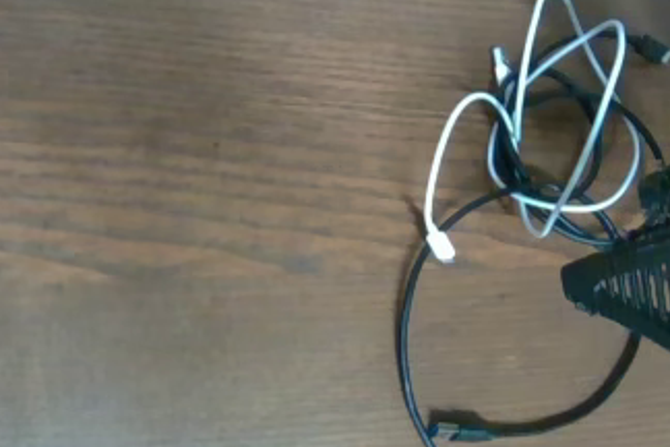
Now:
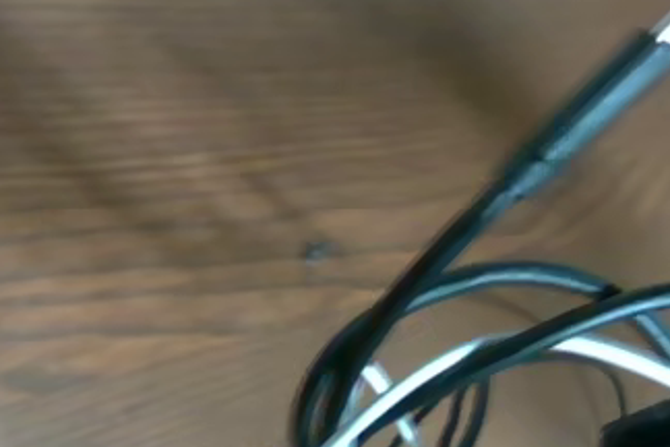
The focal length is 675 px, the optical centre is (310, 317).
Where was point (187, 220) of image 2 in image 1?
[560, 168]
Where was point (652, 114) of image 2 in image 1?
out of view
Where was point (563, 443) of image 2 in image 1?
out of view
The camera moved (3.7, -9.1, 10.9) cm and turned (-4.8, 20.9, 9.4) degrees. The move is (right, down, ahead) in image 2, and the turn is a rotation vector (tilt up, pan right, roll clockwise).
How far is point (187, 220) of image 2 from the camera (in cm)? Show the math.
Same point in image 1: (560, 168)
Lens distortion: small
With the camera's turn undone = (560, 168) rotated by (4.8, -20.9, -9.4) degrees = (276, 99)
Disparity in y = 99 - 220 = -121 px
Pixels from centre = 99 - 317 = -218 px
Depth = (focal length * move down - pixels from centre * move ahead) / disparity = (675 * (-9.1) - (-218) * 10.9) / (-121) = (-6142.5 - (-2376.2)) / (-121) = -3766.3 / (-121) = 31.1 cm
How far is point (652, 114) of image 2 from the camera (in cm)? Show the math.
Same point in image 1: out of view, so can't triangulate
Depth by eye: about 55.6 cm
